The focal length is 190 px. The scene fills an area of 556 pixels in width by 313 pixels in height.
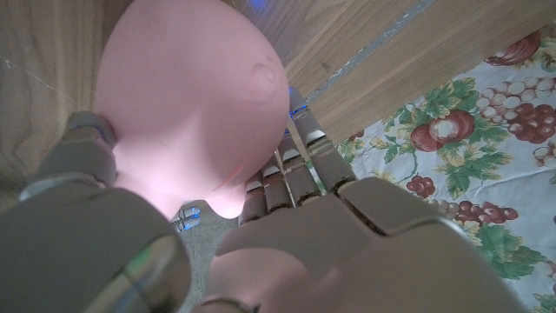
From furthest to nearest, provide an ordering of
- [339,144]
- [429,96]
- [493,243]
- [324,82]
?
[339,144] > [429,96] > [493,243] > [324,82]

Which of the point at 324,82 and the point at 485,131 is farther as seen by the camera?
the point at 485,131

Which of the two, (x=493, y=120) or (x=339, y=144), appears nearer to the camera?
(x=493, y=120)

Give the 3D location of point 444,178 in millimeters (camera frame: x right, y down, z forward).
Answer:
(330, 32, 375)

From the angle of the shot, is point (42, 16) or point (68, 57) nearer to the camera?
point (42, 16)

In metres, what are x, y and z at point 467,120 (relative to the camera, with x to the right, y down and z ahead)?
(0.355, -0.068, 0.355)

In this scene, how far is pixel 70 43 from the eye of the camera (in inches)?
5.47

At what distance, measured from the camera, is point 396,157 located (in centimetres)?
43.6

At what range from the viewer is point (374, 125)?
0.471m

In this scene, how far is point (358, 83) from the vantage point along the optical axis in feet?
0.964

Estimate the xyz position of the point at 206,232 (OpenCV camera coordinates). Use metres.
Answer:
(-0.296, 0.290, 0.856)

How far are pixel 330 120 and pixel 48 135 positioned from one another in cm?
39.5

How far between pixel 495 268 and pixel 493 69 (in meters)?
0.308

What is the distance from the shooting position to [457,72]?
14.05 inches

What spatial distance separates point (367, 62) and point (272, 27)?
149mm

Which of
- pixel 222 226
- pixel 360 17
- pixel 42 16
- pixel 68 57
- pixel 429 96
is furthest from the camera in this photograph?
pixel 222 226

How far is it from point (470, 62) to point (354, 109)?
200mm

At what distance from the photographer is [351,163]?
511 millimetres

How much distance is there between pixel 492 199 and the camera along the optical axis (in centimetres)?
32.9

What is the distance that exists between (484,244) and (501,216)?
53 mm

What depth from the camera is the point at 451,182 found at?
0.367 meters

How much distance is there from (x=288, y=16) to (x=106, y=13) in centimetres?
13.3

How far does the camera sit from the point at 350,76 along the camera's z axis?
27.2cm
